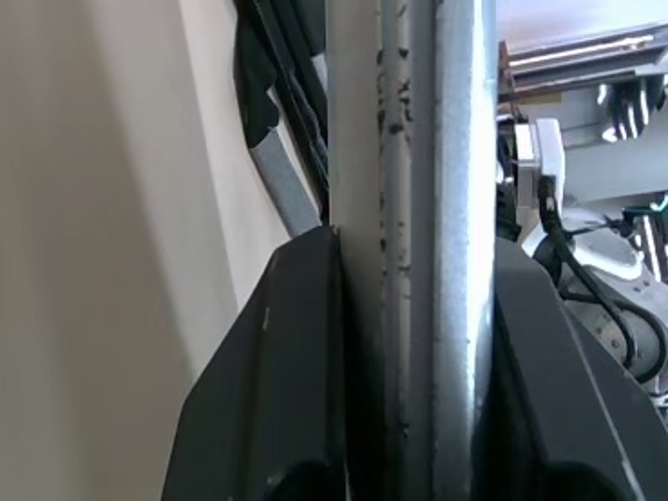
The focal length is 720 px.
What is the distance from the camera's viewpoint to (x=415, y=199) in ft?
0.201

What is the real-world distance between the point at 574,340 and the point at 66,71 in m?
0.159

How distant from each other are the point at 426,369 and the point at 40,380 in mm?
118

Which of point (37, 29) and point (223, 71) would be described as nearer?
point (37, 29)

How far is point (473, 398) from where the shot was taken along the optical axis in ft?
0.213

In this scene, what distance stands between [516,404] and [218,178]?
0.232m

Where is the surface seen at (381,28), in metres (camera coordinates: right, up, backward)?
(0.004, 0.019, -0.061)

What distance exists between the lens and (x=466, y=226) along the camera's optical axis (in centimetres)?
6.2

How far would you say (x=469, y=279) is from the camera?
0.206ft

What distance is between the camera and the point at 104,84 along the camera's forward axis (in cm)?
20.0

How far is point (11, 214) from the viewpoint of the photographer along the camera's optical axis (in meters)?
0.155

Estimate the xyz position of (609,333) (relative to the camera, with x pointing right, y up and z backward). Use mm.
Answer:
(189, -56, -501)

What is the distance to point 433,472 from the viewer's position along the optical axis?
6.6 centimetres

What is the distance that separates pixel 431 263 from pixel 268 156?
0.919 ft

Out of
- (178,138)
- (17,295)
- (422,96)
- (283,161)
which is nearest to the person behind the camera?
(422,96)

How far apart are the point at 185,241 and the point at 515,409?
0.615ft

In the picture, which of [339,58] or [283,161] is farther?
[283,161]

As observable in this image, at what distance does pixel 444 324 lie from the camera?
6.3cm

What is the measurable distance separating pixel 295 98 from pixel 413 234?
317mm

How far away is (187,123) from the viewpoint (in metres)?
0.257

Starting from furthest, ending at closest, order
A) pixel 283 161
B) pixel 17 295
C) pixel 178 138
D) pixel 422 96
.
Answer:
pixel 283 161
pixel 178 138
pixel 17 295
pixel 422 96

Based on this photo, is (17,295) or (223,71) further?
(223,71)

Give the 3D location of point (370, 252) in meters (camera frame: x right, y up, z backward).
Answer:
(0.003, 0.000, -0.067)
